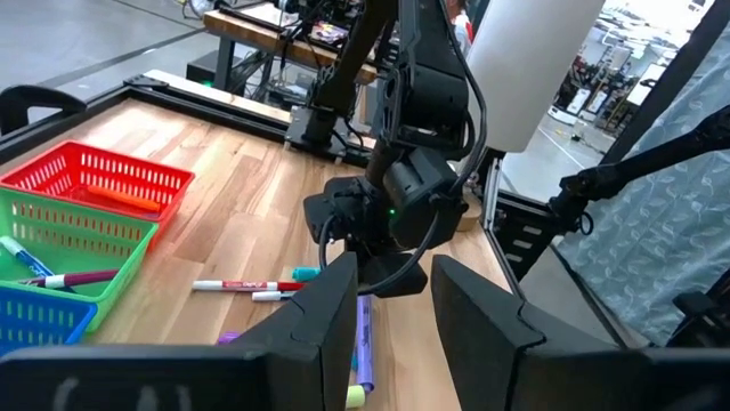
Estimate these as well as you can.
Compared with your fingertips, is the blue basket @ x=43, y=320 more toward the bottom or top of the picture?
bottom

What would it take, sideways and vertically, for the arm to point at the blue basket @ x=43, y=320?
26.5 cm to the left, then 12.5 cm down

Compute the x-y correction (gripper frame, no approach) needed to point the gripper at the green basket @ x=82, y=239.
30.7 cm to the left, then 10.4 cm down

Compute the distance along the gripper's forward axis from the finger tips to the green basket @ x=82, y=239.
24.8 cm

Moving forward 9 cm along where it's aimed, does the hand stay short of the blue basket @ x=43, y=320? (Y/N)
Y

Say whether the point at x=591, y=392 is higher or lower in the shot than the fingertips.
lower

